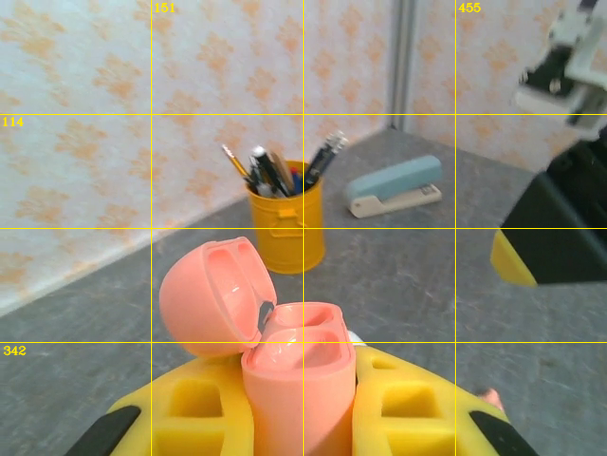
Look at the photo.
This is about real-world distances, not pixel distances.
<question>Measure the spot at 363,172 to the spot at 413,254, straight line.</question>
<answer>0.230 m</answer>
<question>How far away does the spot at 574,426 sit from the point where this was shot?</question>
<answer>0.309 m</answer>
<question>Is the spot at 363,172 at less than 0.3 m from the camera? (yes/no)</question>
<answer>no</answer>
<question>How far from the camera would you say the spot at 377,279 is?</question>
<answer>0.461 m</answer>
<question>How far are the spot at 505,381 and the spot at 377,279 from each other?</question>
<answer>0.171 m</answer>
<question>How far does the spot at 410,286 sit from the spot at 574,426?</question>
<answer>0.194 m</answer>
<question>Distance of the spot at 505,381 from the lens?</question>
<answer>0.344 m</answer>
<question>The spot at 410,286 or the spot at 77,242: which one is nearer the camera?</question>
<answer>the spot at 410,286</answer>
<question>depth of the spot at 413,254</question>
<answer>0.493 m</answer>
